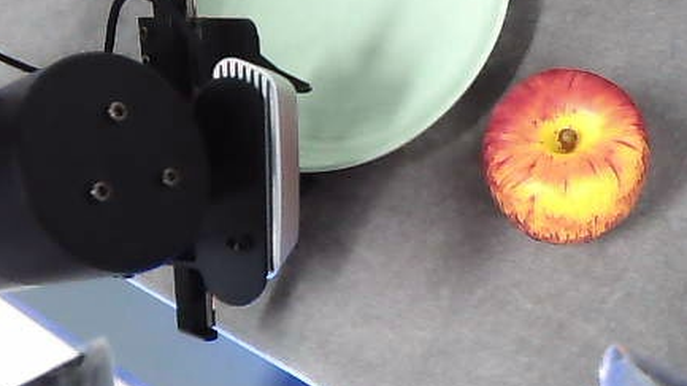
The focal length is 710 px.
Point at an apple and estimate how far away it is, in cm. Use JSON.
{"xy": [565, 156], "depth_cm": 28.8}
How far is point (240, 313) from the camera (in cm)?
39.3
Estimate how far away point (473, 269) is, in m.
0.353
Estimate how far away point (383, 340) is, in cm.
35.9
